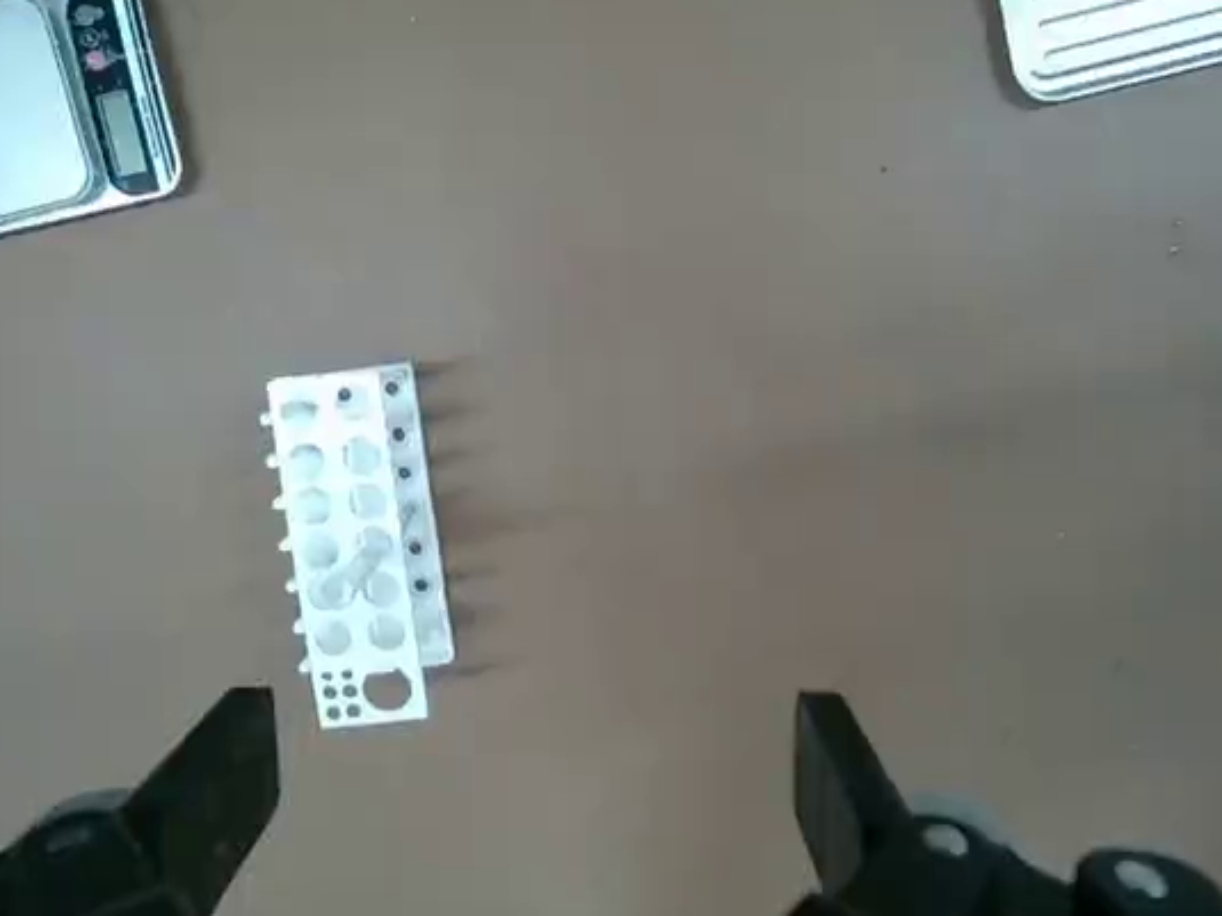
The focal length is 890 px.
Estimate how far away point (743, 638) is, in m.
0.644
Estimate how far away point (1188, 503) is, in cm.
62.5
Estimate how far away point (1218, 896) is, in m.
0.085
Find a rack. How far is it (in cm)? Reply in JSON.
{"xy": [352, 547], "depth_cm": 54.9}
